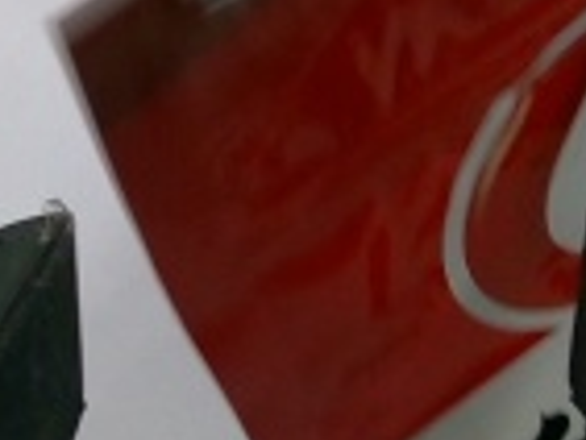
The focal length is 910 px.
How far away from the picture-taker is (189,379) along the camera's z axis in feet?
0.89

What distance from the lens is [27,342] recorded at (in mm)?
82

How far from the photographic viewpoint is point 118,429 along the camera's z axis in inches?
10.42

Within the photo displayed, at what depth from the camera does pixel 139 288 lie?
11.63 inches

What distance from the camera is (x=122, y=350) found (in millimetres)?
281
